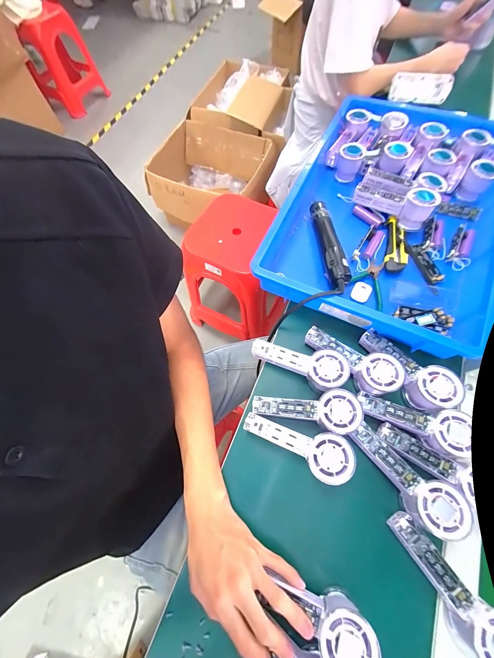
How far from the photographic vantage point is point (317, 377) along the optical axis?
1.210 ft

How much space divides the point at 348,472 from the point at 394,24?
4.503ft

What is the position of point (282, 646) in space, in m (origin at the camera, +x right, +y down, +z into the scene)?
(0.037, 0.328, 0.266)

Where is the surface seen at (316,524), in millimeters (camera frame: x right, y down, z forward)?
(101, 281, 371)

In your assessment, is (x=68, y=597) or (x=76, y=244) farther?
(x=68, y=597)

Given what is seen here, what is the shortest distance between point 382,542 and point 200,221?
3.132ft

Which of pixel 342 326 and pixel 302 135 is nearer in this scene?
pixel 342 326

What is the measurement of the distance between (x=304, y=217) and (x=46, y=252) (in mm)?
509

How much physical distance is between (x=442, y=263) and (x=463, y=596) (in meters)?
0.494

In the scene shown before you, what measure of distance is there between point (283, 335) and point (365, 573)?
0.342 metres

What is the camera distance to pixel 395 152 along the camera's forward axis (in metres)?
0.557

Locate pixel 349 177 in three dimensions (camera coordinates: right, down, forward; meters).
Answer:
(0.235, -0.350, 0.593)

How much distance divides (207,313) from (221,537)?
88.5cm

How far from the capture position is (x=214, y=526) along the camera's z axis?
31.3 cm

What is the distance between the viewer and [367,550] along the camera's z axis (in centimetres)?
34.3

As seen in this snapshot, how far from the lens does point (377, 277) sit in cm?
48.6

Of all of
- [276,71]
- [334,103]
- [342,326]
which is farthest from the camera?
[276,71]

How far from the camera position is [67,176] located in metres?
0.185

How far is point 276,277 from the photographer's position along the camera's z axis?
0.419 m

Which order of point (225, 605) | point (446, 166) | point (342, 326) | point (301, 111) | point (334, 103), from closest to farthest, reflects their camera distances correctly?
point (225, 605) → point (342, 326) → point (446, 166) → point (334, 103) → point (301, 111)

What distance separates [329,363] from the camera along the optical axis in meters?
0.376

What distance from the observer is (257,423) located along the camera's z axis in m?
0.366

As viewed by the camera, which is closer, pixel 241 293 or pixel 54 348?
pixel 54 348
